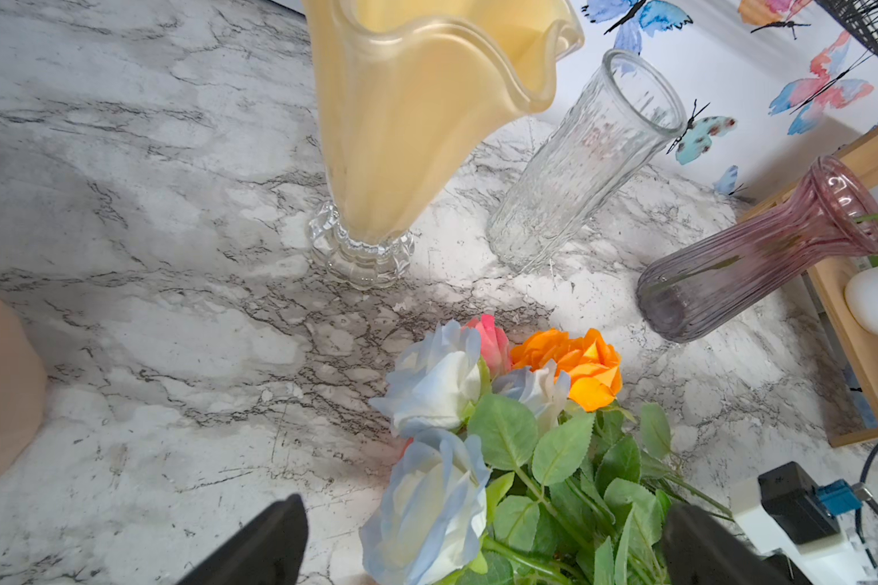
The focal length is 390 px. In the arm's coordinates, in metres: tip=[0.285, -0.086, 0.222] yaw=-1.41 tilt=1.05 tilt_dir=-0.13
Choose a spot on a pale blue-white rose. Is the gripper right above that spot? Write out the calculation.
Pale blue-white rose: pixel (422, 533)
Where the gripper would land: (388, 527)
Gap right in the picture ≈ 0.013 m
Gap up in the picture ≈ -0.002 m
Picture right, in the arm's axes = (cos(yaw), sin(yaw)) = (cos(-1.41), sin(-1.41)) = (0.160, -0.987)
Picture up, in the arm's axes = (-sin(yaw), cos(yaw)) = (0.987, 0.160)
Move = gap right × picture right + gap up × picture up = 0.013 × (0.160, -0.987) + (-0.002) × (0.987, 0.160) = (0.000, -0.013) m
Goal = tip + move = (0.285, -0.086) + (0.000, -0.013) = (0.285, -0.099) m
Distance to move = √(0.000² + (-0.013)²) = 0.013 m
Lined up (within 0.02 m)? 0.013 < 0.02, so yes
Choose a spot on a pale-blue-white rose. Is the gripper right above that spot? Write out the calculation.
Pale-blue-white rose: pixel (536, 388)
Where the gripper would land: (388, 527)
Gap right in the picture ≈ 0.085 m
Gap up in the picture ≈ 0.071 m
Picture right, in the arm's axes = (cos(yaw), sin(yaw)) = (cos(-1.41), sin(-1.41)) = (0.160, -0.987)
Picture up, in the arm's axes = (-sin(yaw), cos(yaw)) = (0.987, 0.160)
Move = gap right × picture right + gap up × picture up = 0.085 × (0.160, -0.987) + 0.071 × (0.987, 0.160) = (0.084, -0.073) m
Goal = tip + move = (0.285, -0.086) + (0.084, -0.073) = (0.369, -0.159) m
Distance to move = √(0.084² + (-0.073)²) = 0.111 m
Lined up (within 0.02 m)? 0.111 ≥ 0.02, so no
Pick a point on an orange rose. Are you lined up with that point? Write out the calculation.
Orange rose: pixel (586, 357)
Where the gripper would land: (388, 527)
Gap right in the picture ≈ 0.145 m
Gap up in the picture ≈ 0.107 m
Picture right, in the arm's axes = (cos(yaw), sin(yaw)) = (cos(-1.41), sin(-1.41)) = (0.160, -0.987)
Picture up, in the arm's axes = (-sin(yaw), cos(yaw)) = (0.987, 0.160)
Move = gap right × picture right + gap up × picture up = 0.145 × (0.160, -0.987) + 0.107 × (0.987, 0.160) = (0.129, -0.126) m
Goal = tip + move = (0.285, -0.086) + (0.129, -0.126) = (0.414, -0.212) m
Distance to move = √(0.129² + (-0.126)²) = 0.180 m
Lined up (within 0.02 m)? 0.180 ≥ 0.02, so no
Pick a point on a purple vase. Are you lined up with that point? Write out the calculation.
Purple vase: pixel (704, 283)
Where the gripper would land: (388, 527)
Gap right in the picture ≈ 0.315 m
Gap up in the picture ≈ 0.211 m
Picture right, in the arm's axes = (cos(yaw), sin(yaw)) = (cos(-1.41), sin(-1.41)) = (0.160, -0.987)
Picture up, in the arm's axes = (-sin(yaw), cos(yaw)) = (0.987, 0.160)
Move = gap right × picture right + gap up × picture up = 0.315 × (0.160, -0.987) + 0.211 × (0.987, 0.160) = (0.259, -0.277) m
Goal = tip + move = (0.285, -0.086) + (0.259, -0.277) = (0.544, -0.363) m
Distance to move = √(0.259² + (-0.277)²) = 0.379 m
Lined up (within 0.02 m)? 0.379 ≥ 0.02, so no
